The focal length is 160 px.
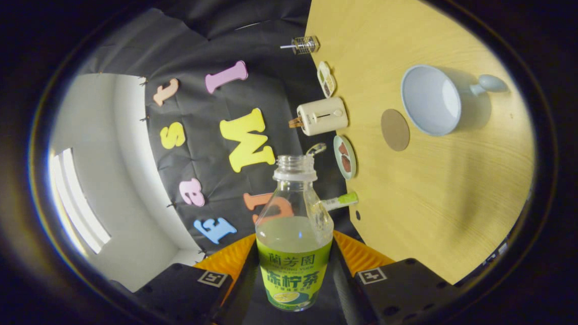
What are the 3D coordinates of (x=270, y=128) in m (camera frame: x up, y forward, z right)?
(0.211, 0.865, -0.104)

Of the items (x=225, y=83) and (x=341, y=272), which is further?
(x=225, y=83)

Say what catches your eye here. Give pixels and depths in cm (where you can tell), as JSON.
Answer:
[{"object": "window", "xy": [75, 202]}, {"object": "wooden table", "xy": [442, 207]}, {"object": "clear rack", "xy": [304, 45]}, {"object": "uncapped clear bottle", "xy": [294, 232]}, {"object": "pale blue cup", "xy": [432, 99]}, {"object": "small cream appliance", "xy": [322, 116], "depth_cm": 55.5}]

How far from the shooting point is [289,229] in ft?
0.326

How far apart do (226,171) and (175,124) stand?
0.551 metres

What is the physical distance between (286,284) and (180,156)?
1162 millimetres

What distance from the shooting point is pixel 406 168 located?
0.996ft

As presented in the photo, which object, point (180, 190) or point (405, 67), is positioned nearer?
point (405, 67)

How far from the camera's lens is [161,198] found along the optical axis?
1064 mm

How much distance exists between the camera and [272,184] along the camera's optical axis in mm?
941

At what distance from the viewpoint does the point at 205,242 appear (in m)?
1.109

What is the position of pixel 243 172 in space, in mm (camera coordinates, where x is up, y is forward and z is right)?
(-65, 944, -273)

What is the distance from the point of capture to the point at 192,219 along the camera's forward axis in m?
1.072

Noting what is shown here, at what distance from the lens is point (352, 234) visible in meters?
0.920

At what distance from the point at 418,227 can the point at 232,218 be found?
1078 millimetres

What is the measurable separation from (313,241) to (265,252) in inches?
1.43

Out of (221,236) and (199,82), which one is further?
(221,236)

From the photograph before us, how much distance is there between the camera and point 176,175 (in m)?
1.002
